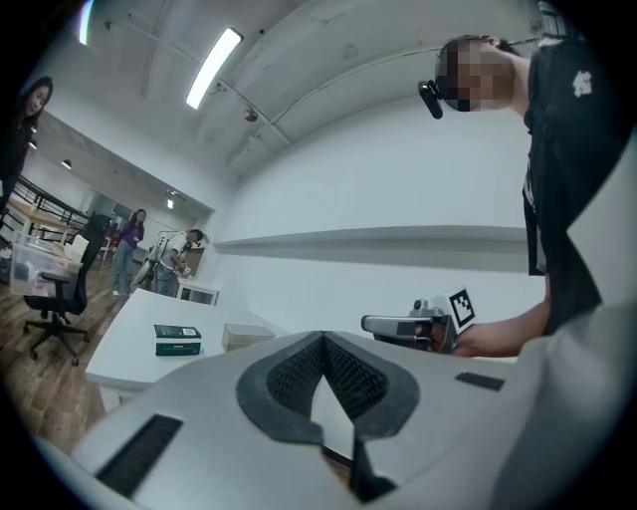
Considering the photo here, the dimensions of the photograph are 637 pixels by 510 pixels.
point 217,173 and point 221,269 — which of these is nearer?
point 221,269

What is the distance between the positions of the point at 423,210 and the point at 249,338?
1.012 meters

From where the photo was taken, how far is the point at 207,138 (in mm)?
2130

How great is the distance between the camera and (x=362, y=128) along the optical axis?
1181 mm

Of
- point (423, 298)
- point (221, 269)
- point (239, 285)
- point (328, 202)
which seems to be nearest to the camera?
point (423, 298)

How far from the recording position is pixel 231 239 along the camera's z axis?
75.27 inches

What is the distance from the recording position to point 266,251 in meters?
1.571

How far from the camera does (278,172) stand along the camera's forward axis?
180.9 cm

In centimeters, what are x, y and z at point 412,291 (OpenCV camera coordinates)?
(48.9, 19.4, 70.9)

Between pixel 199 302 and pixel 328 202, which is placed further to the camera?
pixel 199 302

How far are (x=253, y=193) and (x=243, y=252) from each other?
904 mm

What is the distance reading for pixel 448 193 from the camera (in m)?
0.601

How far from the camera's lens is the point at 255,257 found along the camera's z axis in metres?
1.660

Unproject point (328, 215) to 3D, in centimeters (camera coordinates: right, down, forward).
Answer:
(6.2, -26.9, 100.8)

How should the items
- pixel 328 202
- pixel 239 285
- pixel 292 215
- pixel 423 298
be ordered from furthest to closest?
pixel 239 285 → pixel 292 215 → pixel 328 202 → pixel 423 298

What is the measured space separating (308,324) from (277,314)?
0.333 m

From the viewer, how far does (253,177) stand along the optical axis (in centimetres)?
239.6

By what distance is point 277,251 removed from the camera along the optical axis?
1461 millimetres

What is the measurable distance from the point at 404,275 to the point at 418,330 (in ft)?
2.186

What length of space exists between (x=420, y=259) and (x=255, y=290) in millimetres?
1460

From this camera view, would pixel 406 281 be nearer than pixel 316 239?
Yes

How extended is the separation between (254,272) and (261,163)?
2.127 metres

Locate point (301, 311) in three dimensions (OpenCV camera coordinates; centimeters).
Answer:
(-13.9, 41.7, 106.1)
